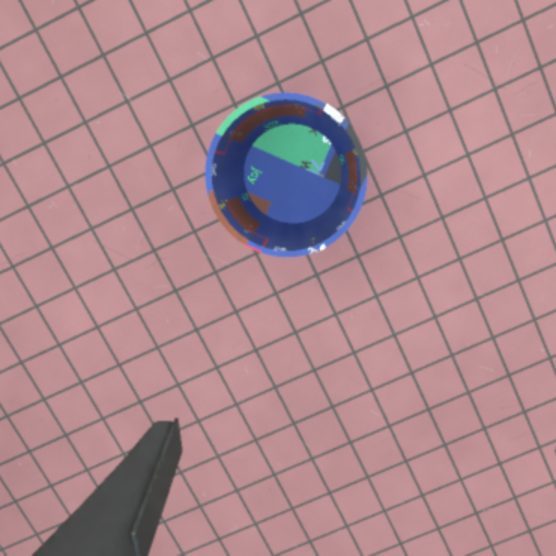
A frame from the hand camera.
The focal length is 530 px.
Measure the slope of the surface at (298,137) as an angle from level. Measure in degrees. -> 0 degrees
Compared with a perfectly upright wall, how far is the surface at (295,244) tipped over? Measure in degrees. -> 7 degrees
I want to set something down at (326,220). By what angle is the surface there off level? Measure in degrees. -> 79 degrees
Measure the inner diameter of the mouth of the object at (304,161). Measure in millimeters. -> 48 millimetres
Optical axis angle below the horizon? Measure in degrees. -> 77 degrees
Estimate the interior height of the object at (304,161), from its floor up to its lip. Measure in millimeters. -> 35 millimetres
